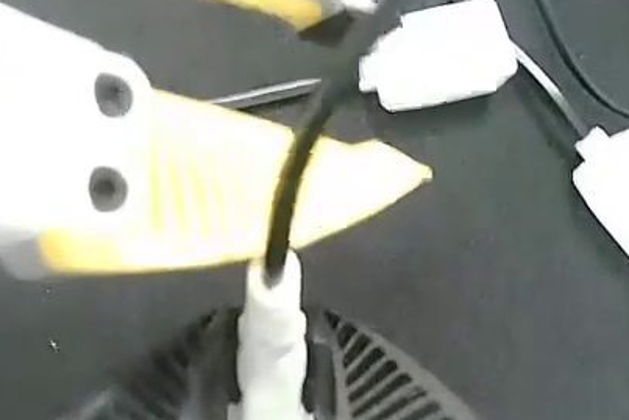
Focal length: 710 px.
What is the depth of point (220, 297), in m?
0.226
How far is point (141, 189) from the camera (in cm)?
8.4
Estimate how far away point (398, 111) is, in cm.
25.3
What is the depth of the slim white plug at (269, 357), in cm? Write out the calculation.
Physical size: about 1.2 cm
Edge pixels: (236, 357), (306, 357)
Size in pixels = 306 - 236 = 70 px
Distance = focal length * physical size / size in pixels = 710 * 1.2 / 70 = 12.2 cm
